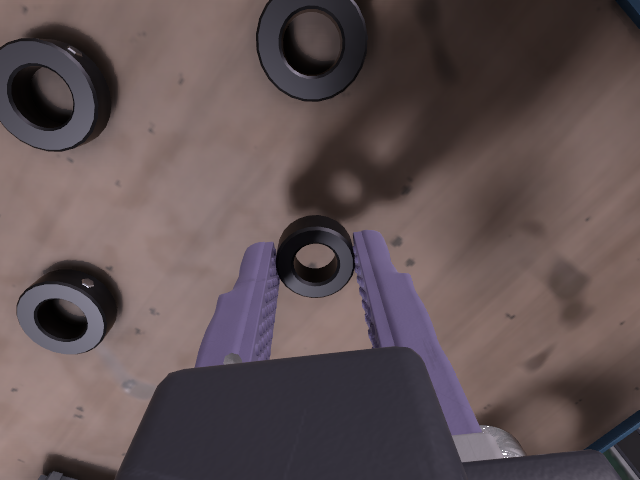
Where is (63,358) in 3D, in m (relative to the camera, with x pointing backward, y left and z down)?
(-0.230, 0.139, 0.064)

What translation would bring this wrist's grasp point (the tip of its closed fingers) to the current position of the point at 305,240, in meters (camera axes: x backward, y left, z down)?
(0.014, 0.004, -0.006)

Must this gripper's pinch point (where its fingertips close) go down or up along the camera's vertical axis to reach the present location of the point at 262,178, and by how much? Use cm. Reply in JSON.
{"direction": "up", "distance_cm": 3.4}

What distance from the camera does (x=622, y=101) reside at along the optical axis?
184 millimetres

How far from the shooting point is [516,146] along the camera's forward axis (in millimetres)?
190

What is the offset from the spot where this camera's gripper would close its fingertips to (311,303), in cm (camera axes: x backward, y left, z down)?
(-5.1, 0.3, 2.7)

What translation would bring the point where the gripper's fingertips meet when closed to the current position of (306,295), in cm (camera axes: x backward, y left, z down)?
(0.5, 0.3, 1.5)

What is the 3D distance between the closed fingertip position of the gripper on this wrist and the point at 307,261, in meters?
0.042

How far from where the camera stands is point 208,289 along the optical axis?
215mm

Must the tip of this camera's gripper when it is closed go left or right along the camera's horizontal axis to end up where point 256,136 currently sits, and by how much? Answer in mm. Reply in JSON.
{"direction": "left", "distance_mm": 26}

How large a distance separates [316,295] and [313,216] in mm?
30

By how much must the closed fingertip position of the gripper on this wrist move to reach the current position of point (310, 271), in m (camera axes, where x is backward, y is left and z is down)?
(-0.002, 0.002, 0.007)

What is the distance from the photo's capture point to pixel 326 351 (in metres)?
0.232

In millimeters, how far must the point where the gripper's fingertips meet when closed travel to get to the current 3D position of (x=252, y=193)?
49

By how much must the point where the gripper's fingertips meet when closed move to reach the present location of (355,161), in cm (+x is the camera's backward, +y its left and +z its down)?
(-2.2, -1.8, -4.1)

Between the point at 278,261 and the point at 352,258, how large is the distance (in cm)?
2.7

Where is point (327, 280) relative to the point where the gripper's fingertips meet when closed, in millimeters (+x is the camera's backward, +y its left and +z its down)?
(6, -5, 9)

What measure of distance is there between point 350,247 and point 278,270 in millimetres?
28

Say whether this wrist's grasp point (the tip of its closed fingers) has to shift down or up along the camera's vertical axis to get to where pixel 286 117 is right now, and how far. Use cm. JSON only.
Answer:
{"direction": "up", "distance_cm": 5.9}

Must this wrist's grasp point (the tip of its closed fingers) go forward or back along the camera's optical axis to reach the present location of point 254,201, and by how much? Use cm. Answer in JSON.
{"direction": "forward", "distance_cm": 2.9}
